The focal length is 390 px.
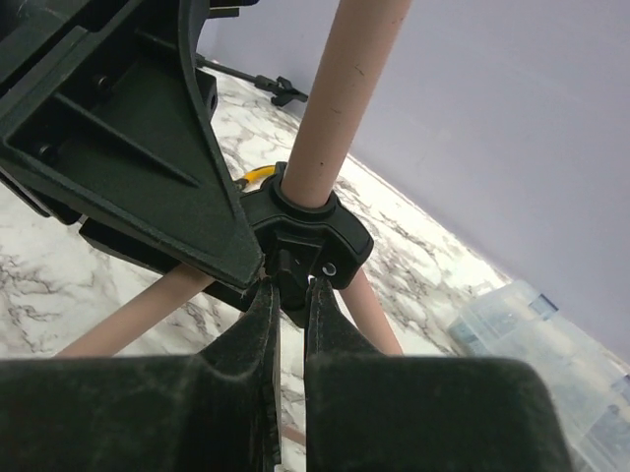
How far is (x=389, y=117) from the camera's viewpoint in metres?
0.62

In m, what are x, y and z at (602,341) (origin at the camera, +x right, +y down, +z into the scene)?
(0.391, 0.141, 0.523)

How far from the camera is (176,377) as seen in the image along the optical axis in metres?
0.04

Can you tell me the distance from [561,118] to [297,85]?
0.44 meters

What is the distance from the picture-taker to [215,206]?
4.92 inches

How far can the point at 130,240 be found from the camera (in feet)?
0.51

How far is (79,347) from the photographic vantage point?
5.42 inches

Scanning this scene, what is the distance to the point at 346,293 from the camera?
0.527 ft

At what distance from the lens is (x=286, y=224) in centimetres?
13.8

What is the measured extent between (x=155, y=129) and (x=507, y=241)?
551mm

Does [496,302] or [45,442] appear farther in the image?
[496,302]

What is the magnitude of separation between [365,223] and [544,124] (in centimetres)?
26.2

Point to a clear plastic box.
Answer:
[532, 335]

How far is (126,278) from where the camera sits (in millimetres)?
356

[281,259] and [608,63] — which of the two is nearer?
[281,259]

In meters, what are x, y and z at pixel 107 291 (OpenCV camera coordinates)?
(-0.186, 0.047, 0.340)

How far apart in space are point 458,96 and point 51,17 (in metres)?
0.53

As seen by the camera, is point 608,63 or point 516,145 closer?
point 608,63
